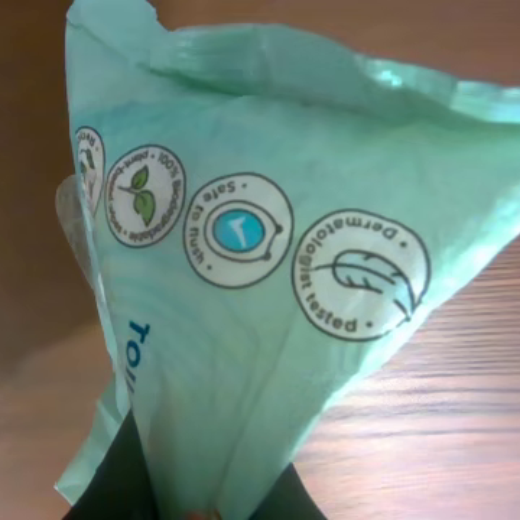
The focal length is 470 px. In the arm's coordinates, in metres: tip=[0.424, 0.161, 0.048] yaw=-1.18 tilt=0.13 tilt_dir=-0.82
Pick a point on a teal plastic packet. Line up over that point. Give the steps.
Teal plastic packet: at (327, 244)
Where the gripper would land: (170, 306)
Error right in the image ≈ 0.022 m
Error up in the image ≈ 0.041 m
Image right, in the arm's axes = (cos(yaw), sin(yaw)) = (cos(-1.18), sin(-1.18)) = (0.381, -0.925)
Image up, in the arm's axes = (-sin(yaw), cos(yaw)) = (0.925, 0.381)
Move = error right × image right + error up × image up = 0.022 × (0.381, -0.925) + 0.041 × (0.925, 0.381) = (0.046, -0.005) m
New position = tip + move = (0.424, 0.161) + (0.046, -0.005) = (0.470, 0.156) m
Length of the move = √(0.046² + (-0.005)²) = 0.046 m
Lined up to begin with (within 0.02 m)? 0.046 ≥ 0.02, so no
